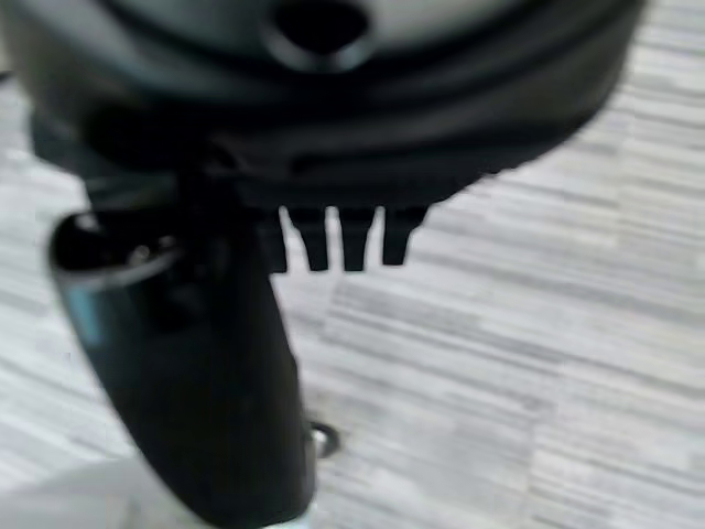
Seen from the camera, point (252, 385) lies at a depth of 77 mm.
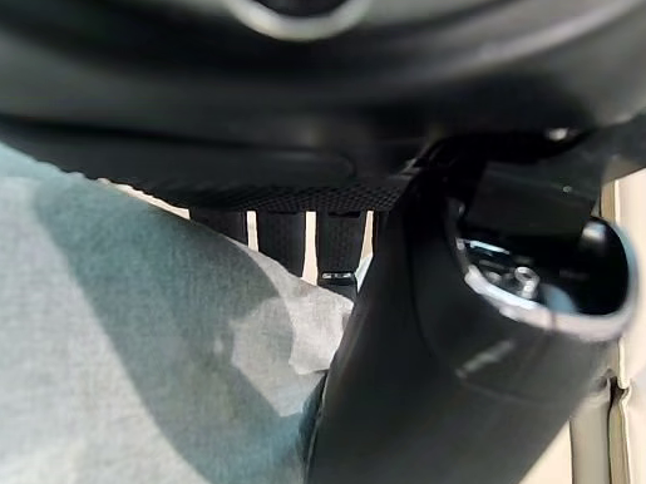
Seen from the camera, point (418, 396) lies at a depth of 70 mm.
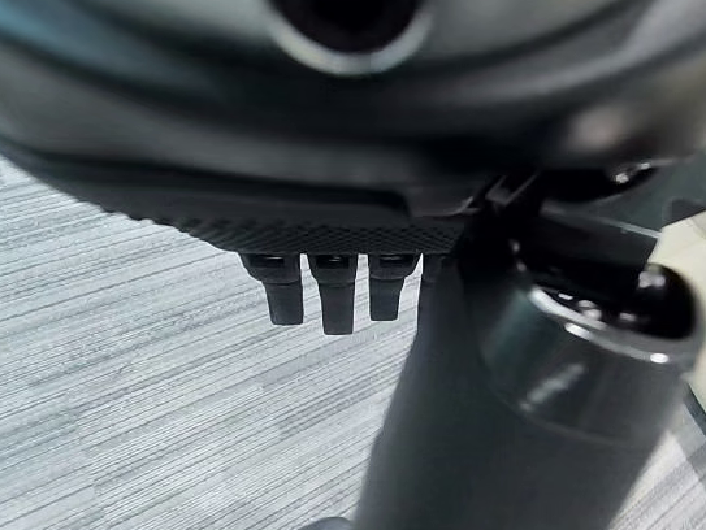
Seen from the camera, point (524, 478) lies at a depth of 58 mm.
